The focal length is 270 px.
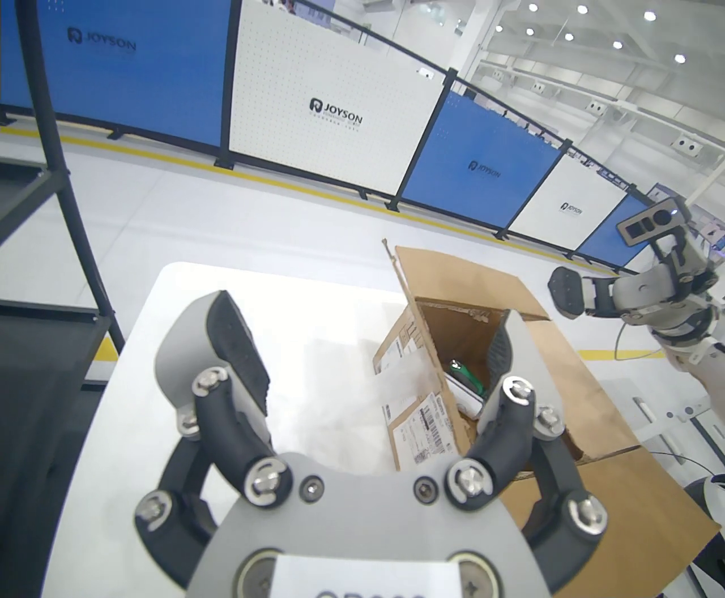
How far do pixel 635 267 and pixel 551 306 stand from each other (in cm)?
349.6

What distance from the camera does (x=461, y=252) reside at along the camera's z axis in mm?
2563

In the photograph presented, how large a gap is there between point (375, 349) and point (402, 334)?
12.8 cm

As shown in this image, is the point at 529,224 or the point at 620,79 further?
the point at 620,79

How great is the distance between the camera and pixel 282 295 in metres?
0.519

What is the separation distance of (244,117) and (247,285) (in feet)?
6.759

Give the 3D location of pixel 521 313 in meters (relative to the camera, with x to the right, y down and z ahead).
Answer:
(0.270, 0.025, 0.474)

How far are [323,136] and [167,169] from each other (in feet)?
3.806

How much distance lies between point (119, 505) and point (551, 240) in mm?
4368

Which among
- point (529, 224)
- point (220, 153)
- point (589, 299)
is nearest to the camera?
point (589, 299)

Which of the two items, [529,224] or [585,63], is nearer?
[529,224]

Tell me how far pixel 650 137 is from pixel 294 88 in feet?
19.552

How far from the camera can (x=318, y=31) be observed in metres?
1.654

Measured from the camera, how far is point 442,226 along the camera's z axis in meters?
2.858

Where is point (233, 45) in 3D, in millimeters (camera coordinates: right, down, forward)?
(-874, -1633, 1622)

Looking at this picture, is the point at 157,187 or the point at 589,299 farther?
the point at 157,187

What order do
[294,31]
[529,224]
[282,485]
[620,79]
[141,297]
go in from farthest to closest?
[620,79], [529,224], [294,31], [141,297], [282,485]

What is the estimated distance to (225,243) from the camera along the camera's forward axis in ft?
4.966

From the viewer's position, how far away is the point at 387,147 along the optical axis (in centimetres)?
228.8

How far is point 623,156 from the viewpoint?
14.868 feet

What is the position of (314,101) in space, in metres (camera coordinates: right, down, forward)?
(-0.404, -1.461, 1.944)

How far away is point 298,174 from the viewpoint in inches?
91.23

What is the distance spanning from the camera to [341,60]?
178.9 centimetres
